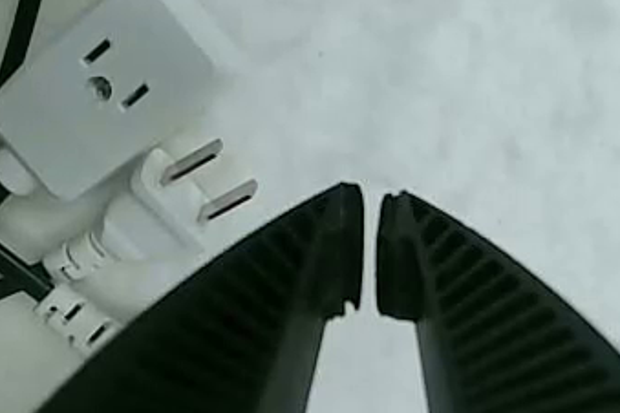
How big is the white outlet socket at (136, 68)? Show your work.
Real size ≈ 5.3 cm
Opposite edges: (13, 169), (205, 13)
Apparent size = √((205 - 13)² + (169 - 13)²) = 247 px
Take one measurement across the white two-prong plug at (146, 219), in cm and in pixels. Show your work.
Real size ≈ 2.0 cm
Opposite edges: (120, 194), (183, 255)
Apparent size = √((183 - 120)² + (255 - 194)²) = 88 px
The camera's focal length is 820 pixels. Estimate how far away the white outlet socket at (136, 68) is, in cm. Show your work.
Depth = focal length · real size / apparent size = 820 · 5.3 / 247 = 17.6 cm
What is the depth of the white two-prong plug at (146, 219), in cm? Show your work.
Depth = focal length · real size / apparent size = 820 · 2.0 / 88 = 18.6 cm
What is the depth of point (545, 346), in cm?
9.8
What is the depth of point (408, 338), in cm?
19.9
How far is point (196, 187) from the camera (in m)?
0.19
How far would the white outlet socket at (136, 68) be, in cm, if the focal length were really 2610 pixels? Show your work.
Depth = focal length · real size / apparent size = 2610 · 5.3 / 247 = 56.0 cm
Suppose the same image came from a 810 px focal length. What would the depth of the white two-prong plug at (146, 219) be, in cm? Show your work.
Depth = focal length · real size / apparent size = 810 · 2.0 / 88 = 18.4 cm
